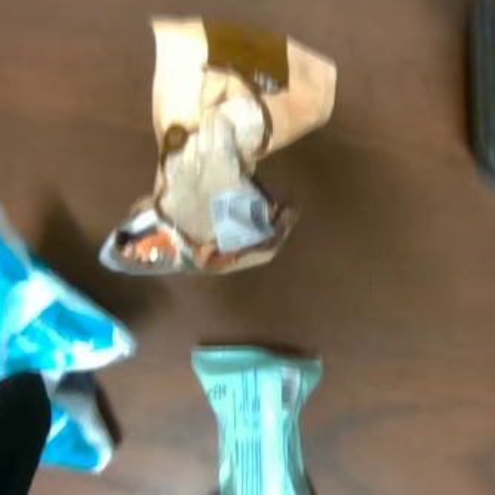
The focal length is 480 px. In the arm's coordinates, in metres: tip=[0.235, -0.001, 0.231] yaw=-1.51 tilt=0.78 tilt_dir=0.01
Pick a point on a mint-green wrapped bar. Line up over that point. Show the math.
Mint-green wrapped bar: at (260, 415)
Going straight down, the gripper lands at: (256, 394)
Error right in the picture ~ 0.002 m
Error up in the picture ~ -0.012 m
Picture right, in the arm's axes = (cos(yaw), sin(yaw)) = (cos(-1.51), sin(-1.51)) = (0.061, -0.998)
Picture up, in the arm's axes = (-sin(yaw), cos(yaw)) = (0.998, 0.061)
Move = error right * picture right + error up * picture up = 0.002 * (0.061, -0.998) + (-0.012) * (0.998, 0.061) = (-0.012, -0.003) m
Target = tip + move = (0.235, -0.001) + (-0.012, -0.003) = (0.223, -0.004) m
Length of the move = sqrt((-0.012)**2 + (-0.003)**2) = 0.012 m
Lined up to begin with (within 0.02 m)? 0.012 < 0.02, so yes
